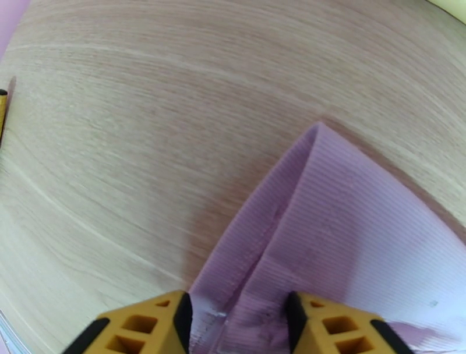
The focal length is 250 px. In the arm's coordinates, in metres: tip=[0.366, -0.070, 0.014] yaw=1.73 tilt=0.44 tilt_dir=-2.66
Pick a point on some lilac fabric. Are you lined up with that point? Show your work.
Lilac fabric: pixel (329, 227)
Going straight down, the gripper lands at: (243, 301)
Offset right in the image ≈ 0.032 m
Offset up in the image ≈ 0.032 m
Image right, in the arm's axes = (cos(yaw), sin(yaw)) = (cos(1.73), sin(1.73)) = (-0.159, 0.987)
Image up, in the arm's axes = (-sin(yaw), cos(yaw)) = (-0.987, -0.159)
Move = offset right × image right + offset up × image up = 0.032 × (-0.159, 0.987) + 0.032 × (-0.987, -0.159) = (-0.037, 0.026) m
Goal = tip + move = (0.366, -0.070) + (-0.037, 0.026) = (0.329, -0.044) m
Length of the move = √((-0.037)² + 0.026²) = 0.045 m
Lined up (within 0.02 m)? 0.045 ≥ 0.02, so no
